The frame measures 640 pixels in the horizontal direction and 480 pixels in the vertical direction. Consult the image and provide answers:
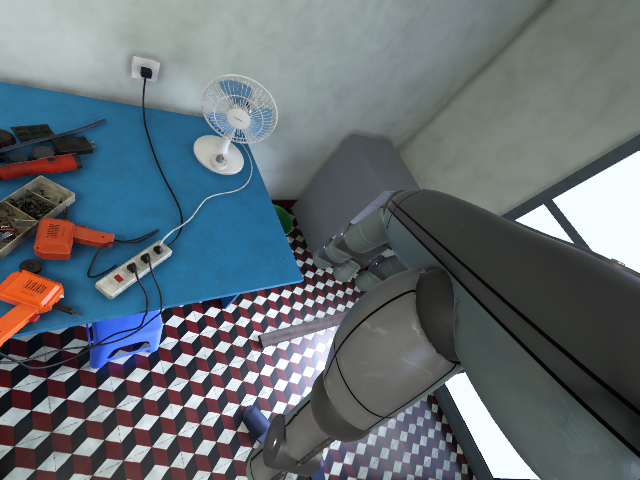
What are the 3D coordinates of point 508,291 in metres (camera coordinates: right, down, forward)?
(0.041, 0.011, 0.066)

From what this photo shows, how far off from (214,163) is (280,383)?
1.229 m

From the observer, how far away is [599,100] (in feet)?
4.916

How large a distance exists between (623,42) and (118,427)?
282.3 cm

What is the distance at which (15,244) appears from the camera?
748 millimetres

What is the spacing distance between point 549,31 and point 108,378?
2.756 meters

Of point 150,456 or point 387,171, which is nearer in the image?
point 150,456

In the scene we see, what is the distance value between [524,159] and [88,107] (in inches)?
83.27

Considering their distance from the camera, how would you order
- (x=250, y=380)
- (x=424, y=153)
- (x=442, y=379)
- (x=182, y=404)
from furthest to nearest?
(x=424, y=153), (x=250, y=380), (x=182, y=404), (x=442, y=379)

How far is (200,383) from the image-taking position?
1.487 m

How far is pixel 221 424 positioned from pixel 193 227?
100.4 centimetres

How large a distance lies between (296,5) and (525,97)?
1.396m

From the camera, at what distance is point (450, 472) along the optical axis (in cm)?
201.2

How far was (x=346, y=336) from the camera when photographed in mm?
97

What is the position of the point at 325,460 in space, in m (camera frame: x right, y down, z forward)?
(0.029, 1.179, 1.621)

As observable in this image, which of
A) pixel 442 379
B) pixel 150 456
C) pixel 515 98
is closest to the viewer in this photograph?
pixel 442 379

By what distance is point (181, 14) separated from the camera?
998 millimetres

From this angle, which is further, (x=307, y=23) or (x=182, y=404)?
(x=182, y=404)

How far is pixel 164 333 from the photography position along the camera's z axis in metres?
1.513

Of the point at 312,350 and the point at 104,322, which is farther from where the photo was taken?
the point at 312,350

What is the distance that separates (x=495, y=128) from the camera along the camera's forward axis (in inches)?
72.95

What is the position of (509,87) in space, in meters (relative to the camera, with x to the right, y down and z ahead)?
(1.112, -0.895, 1.779)

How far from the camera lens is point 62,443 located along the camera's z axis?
3.742 ft
